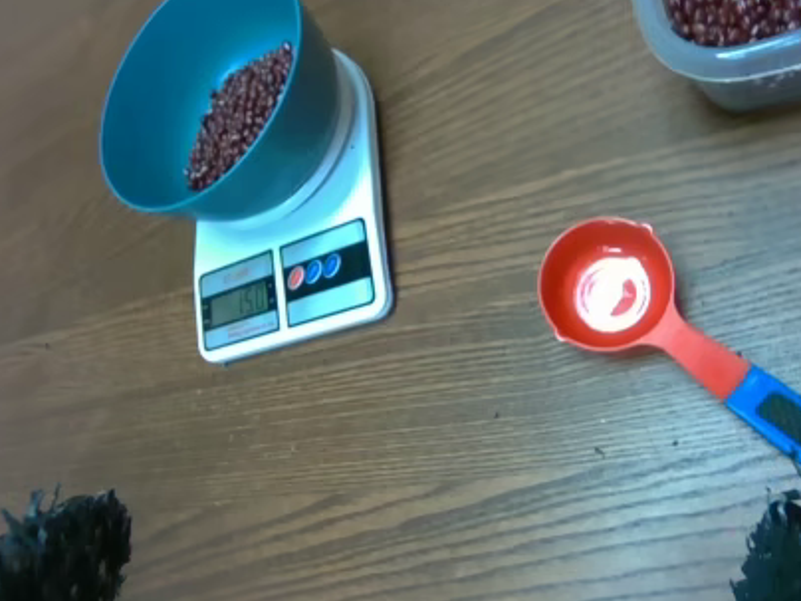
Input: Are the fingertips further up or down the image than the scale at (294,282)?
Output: down
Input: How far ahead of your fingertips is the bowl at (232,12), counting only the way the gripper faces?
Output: 39.8 cm
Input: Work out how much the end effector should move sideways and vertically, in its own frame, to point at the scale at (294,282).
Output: left 9.9 cm / down 9.4 cm
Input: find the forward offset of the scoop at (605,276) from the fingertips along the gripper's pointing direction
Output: 22.4 cm
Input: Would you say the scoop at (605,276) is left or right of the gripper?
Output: right
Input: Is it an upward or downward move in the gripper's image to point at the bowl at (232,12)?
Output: up
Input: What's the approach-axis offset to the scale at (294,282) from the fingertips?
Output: 31.0 cm
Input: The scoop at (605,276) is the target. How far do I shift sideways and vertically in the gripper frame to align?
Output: right 7.8 cm / down 5.3 cm
